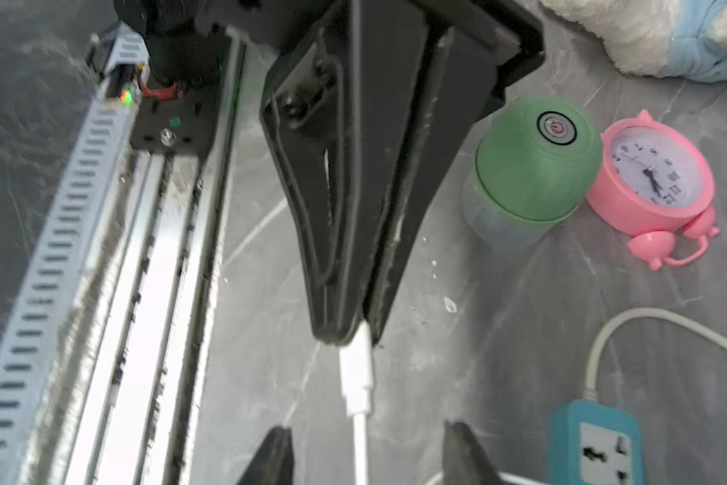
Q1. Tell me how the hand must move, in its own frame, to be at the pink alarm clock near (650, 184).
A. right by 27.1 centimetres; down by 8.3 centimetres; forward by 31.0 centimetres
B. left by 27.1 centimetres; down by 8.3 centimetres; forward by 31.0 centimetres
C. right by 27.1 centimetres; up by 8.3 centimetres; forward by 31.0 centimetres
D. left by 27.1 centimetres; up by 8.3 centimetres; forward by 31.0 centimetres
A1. A

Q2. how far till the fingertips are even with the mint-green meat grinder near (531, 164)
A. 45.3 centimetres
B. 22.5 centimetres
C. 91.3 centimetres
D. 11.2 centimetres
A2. B

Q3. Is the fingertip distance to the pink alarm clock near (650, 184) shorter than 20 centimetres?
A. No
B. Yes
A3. A

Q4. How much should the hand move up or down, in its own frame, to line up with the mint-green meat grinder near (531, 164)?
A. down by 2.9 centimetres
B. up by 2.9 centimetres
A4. A

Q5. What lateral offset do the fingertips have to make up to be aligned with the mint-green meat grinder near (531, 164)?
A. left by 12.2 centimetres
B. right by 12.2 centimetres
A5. B

